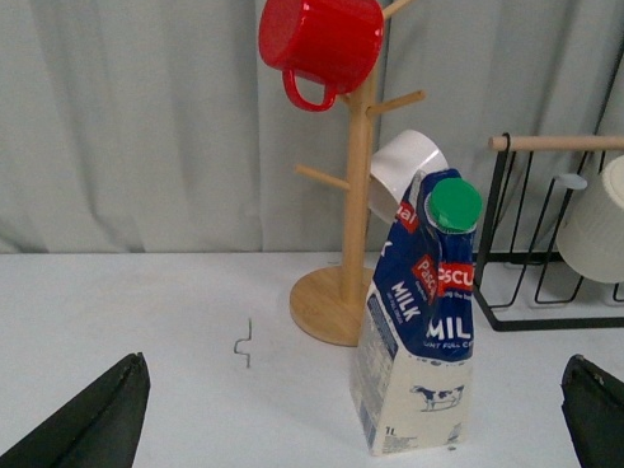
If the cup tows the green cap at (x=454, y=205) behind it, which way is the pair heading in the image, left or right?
left
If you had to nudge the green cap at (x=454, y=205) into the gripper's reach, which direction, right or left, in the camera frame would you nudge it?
left
